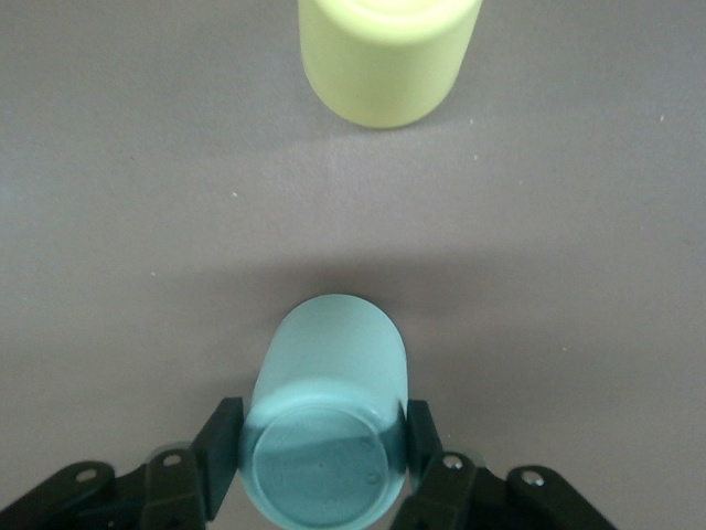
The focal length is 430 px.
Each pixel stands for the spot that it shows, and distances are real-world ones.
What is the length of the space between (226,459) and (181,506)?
0.143 ft

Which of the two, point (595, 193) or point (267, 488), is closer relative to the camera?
point (267, 488)

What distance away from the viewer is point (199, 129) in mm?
204

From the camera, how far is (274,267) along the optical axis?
212mm

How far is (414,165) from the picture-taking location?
0.20 meters

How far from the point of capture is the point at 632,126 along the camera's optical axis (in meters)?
0.20

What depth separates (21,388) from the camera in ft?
0.73

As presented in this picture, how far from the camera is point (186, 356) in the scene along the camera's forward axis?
21.9 cm

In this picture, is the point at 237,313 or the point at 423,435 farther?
the point at 237,313

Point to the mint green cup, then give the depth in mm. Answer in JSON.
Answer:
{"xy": [321, 427], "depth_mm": 129}

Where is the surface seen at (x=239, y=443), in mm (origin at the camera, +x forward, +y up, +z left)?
(135, -56, 37)

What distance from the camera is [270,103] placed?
20.2cm

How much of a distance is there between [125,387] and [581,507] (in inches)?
8.39

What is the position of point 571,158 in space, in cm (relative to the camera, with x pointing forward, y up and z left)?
(20.3, 5.2, -10.3)

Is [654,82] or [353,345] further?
[654,82]

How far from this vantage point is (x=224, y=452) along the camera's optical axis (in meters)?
0.13

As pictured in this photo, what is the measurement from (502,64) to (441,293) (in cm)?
11.2

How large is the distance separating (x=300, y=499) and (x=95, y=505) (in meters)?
0.06
